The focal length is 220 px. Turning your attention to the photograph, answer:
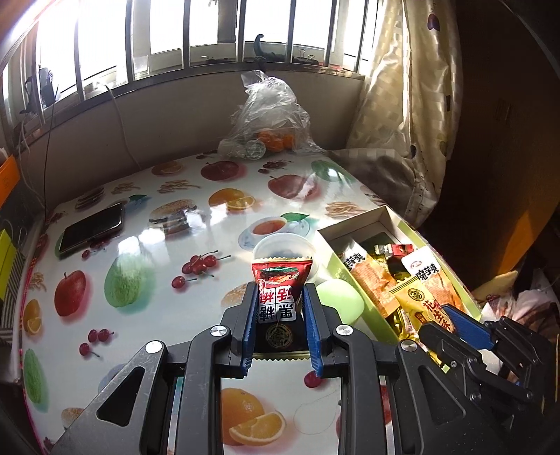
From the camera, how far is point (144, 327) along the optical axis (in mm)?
203

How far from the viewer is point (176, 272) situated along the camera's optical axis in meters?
0.26

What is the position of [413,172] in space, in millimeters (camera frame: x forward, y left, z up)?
(580, -439, 206)

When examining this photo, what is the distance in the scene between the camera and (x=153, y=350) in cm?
6.3

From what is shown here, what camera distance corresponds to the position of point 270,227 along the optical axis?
32.6cm

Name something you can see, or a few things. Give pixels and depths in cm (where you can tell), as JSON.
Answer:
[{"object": "fruit-print table", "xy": [147, 245], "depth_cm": 28.5}, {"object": "clear-lidded jar", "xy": [285, 250]}, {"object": "red snack packet", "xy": [279, 294], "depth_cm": 11.3}, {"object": "open snack box", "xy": [354, 228], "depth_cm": 31.4}, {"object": "pale green container", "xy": [338, 303]}]

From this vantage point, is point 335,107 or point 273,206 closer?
point 273,206

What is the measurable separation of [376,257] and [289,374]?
0.19 metres

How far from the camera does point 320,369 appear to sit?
0.216 ft

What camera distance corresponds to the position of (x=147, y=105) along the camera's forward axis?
373 mm

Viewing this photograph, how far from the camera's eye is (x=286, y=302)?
109 millimetres

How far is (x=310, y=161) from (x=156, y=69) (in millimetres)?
459

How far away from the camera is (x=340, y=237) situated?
1.015 ft

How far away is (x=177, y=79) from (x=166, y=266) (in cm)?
43.5

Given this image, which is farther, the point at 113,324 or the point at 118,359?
the point at 113,324

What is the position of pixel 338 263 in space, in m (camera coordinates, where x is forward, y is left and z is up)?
(0.245, -0.071, -0.033)

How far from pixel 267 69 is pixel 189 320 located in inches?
23.24

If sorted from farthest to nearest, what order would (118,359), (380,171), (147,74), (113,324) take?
(380,171) → (147,74) → (113,324) → (118,359)
